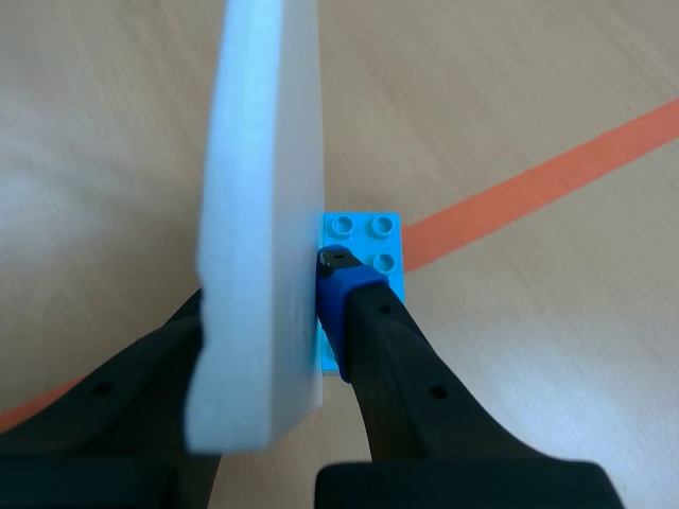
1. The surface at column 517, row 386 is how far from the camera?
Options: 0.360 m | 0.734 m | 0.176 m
0.176 m
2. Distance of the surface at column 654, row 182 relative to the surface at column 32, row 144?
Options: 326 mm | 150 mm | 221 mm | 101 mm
326 mm
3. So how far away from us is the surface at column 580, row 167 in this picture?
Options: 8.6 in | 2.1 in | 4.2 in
8.6 in
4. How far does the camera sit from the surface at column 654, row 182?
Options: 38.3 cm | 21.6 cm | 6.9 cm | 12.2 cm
21.6 cm
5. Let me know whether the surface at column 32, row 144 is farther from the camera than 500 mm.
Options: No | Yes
No
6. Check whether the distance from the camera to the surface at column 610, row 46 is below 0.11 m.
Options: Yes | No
No
